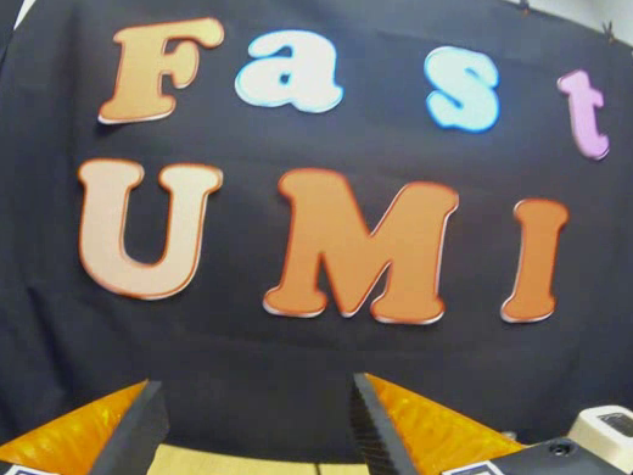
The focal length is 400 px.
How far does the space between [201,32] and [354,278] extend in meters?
0.754

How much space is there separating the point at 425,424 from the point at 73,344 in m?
0.853

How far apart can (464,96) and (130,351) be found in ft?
3.169

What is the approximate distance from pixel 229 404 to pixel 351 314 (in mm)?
317

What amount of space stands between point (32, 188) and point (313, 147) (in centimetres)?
65.1

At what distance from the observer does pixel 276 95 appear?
2.550ft

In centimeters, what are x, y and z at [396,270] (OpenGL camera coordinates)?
(15.2, -7.3, -72.6)

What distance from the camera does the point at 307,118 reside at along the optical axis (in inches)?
30.19

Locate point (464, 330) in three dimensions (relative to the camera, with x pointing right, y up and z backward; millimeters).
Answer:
(301, -212, -723)

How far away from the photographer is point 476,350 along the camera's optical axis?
0.721 meters

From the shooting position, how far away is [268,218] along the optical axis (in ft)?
2.385

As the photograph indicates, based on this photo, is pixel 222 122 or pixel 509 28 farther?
pixel 509 28

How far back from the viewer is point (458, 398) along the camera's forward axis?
713 millimetres

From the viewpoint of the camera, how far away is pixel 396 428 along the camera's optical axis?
0.347ft

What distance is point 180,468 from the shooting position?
0.574 metres

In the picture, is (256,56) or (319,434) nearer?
(319,434)

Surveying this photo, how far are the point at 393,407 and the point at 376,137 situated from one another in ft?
2.355

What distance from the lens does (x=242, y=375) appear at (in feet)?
2.307

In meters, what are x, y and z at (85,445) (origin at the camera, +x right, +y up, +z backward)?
(-0.062, -0.071, -0.083)

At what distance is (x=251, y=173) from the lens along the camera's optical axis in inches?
29.08
